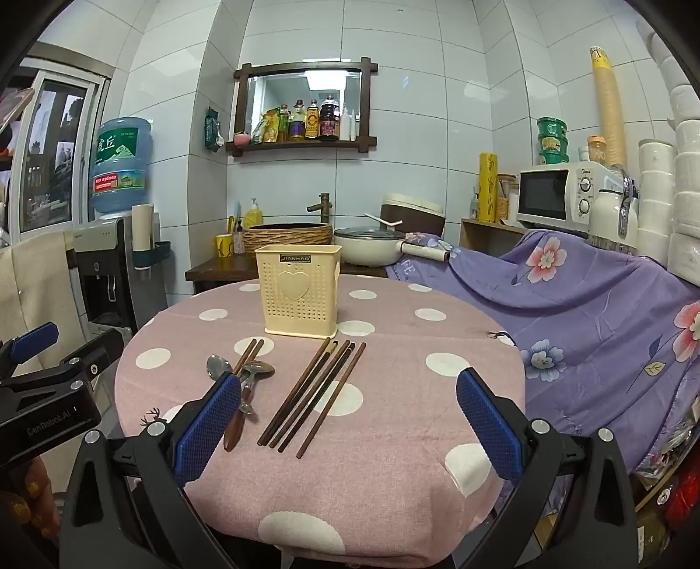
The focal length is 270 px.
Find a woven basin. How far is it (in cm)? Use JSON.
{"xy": [273, 233], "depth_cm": 93.4}
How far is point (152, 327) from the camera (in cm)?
46.6
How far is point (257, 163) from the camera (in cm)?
123.6
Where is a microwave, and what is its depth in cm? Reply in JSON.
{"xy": [558, 194], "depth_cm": 71.0}
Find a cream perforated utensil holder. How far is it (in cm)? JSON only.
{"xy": [297, 275], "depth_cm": 43.4}
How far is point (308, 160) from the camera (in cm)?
124.7
